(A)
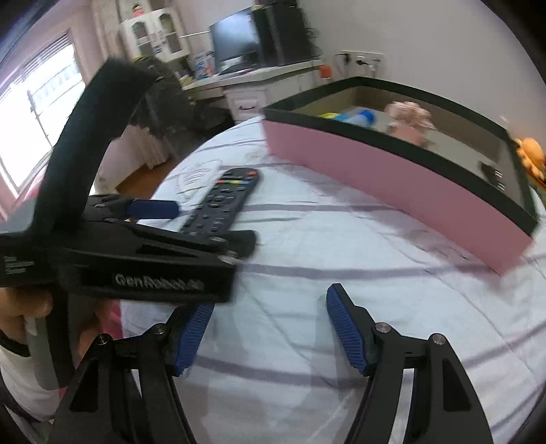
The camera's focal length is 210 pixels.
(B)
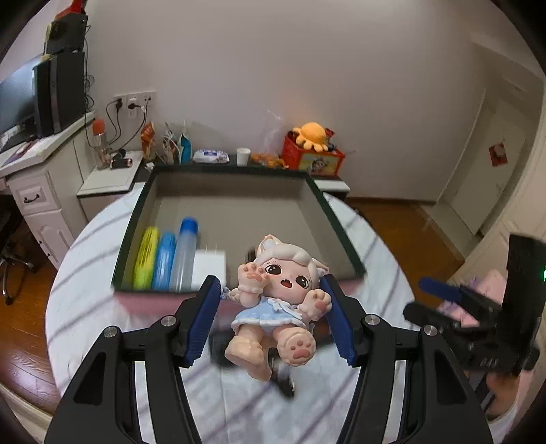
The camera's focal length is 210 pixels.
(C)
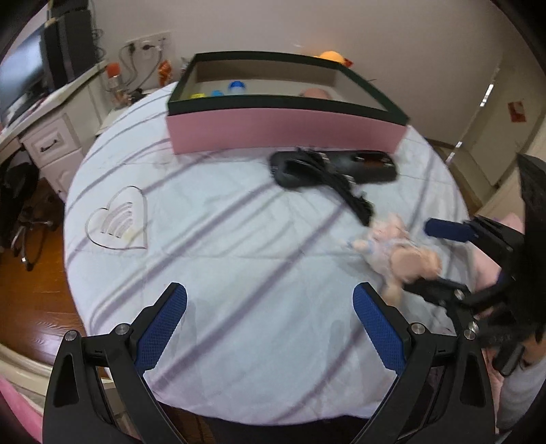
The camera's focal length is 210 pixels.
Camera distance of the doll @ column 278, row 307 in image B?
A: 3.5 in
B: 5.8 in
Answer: A: 3.5 in
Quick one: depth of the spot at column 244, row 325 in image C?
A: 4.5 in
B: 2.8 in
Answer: A: 4.5 in
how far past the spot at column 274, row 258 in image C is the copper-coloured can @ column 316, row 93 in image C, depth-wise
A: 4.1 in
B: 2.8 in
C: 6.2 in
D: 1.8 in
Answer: B: 2.8 in
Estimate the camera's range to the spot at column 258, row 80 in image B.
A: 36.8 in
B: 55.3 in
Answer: A: 36.8 in
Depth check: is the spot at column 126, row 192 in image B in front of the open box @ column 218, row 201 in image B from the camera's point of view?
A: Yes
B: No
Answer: B: No
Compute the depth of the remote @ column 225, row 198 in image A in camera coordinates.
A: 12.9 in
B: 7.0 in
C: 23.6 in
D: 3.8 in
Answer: B: 7.0 in
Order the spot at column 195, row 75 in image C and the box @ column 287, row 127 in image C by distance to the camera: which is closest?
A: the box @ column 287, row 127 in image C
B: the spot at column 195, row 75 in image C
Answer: A: the box @ column 287, row 127 in image C
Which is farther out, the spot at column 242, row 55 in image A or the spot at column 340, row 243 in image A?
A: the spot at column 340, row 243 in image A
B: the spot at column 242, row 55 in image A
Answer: B: the spot at column 242, row 55 in image A
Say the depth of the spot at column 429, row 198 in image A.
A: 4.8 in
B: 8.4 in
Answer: A: 4.8 in
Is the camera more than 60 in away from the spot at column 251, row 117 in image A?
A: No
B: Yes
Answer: A: No
